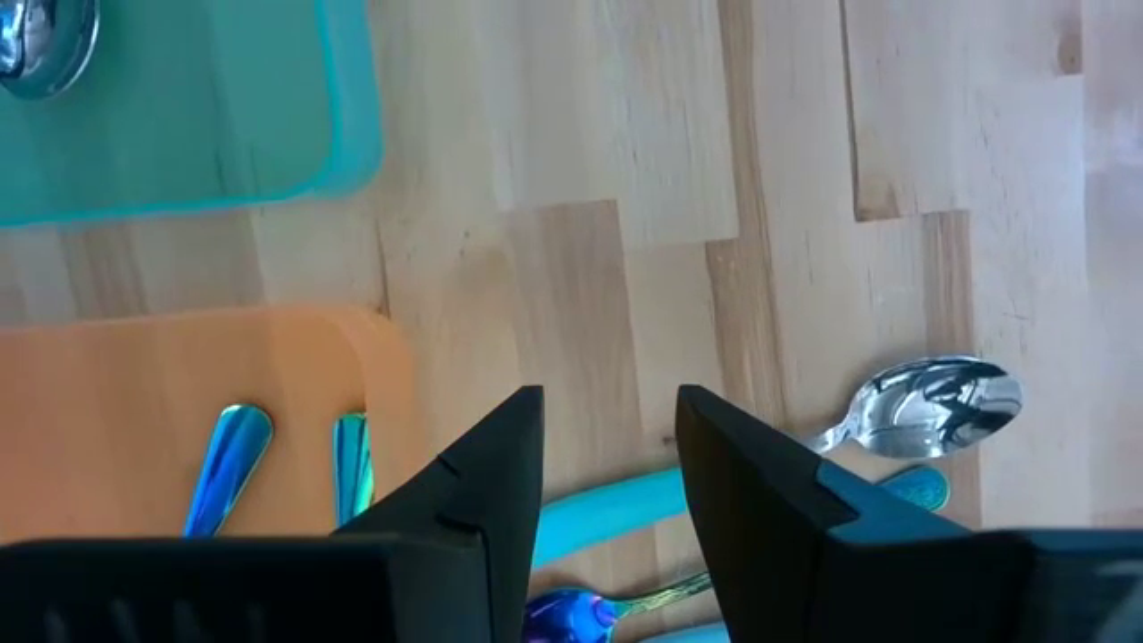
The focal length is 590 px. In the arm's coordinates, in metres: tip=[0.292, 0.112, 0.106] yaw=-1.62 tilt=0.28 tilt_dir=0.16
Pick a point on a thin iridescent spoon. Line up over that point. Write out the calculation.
Thin iridescent spoon: at (350, 427)
Spot straight below the gripper: (616, 343)
Error right in the image: about -0.099 m
Error up in the image: about -0.032 m
Image right, in the arm's axes = (cos(yaw), sin(yaw)) = (cos(-1.62), sin(-1.62)) = (-0.049, -0.999)
Image up, in the arm's axes = (-sin(yaw), cos(yaw)) = (0.999, -0.049)
Move = error right * image right + error up * image up = -0.099 * (-0.049, -0.999) + (-0.032) * (0.999, -0.049) = (-0.027, 0.100) m
Target = tip + move = (0.292, 0.112) + (-0.027, 0.100) = (0.265, 0.212) m
Distance to move = sqrt((-0.027)^2 + 0.100^2) = 0.104 m
Lined up before moving (within 0.02 m)? 0.104 >= 0.02, so no
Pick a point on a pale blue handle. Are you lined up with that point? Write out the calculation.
Pale blue handle: at (613, 509)
Spot straight below the gripper: (616, 343)
Error right in the image: about -0.001 m
Error up in the image: about -0.062 m
Image right, in the arm's axes = (cos(yaw), sin(yaw)) = (cos(-1.62), sin(-1.62)) = (-0.049, -0.999)
Image up, in the arm's axes = (-sin(yaw), cos(yaw)) = (0.999, -0.049)
Move = error right * image right + error up * image up = -0.001 * (-0.049, -0.999) + (-0.062) * (0.999, -0.049) = (-0.062, 0.004) m
Target = tip + move = (0.292, 0.112) + (-0.062, 0.004) = (0.230, 0.116) m
Distance to move = sqrt((-0.062)^2 + 0.004^2) = 0.062 m
Lined up (within 0.02 m)? 0.062 >= 0.02, so no
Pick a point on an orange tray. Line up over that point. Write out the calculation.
Orange tray: at (116, 386)
Spot straight below the gripper: (616, 343)
Error right in the image: about -0.186 m
Error up in the image: about -0.017 m
Image right, in the arm's axes = (cos(yaw), sin(yaw)) = (cos(-1.62), sin(-1.62)) = (-0.049, -0.999)
Image up, in the arm's axes = (-sin(yaw), cos(yaw)) = (0.999, -0.049)
Move = error right * image right + error up * image up = -0.186 * (-0.049, -0.999) + (-0.017) * (0.999, -0.049) = (-0.008, 0.187) m
Target = tip + move = (0.292, 0.112) + (-0.008, 0.187) = (0.284, 0.299) m
Distance to move = sqrt((-0.008)^2 + 0.187^2) = 0.187 m
Lined up before moving (within 0.02 m)? 0.187 >= 0.02, so no
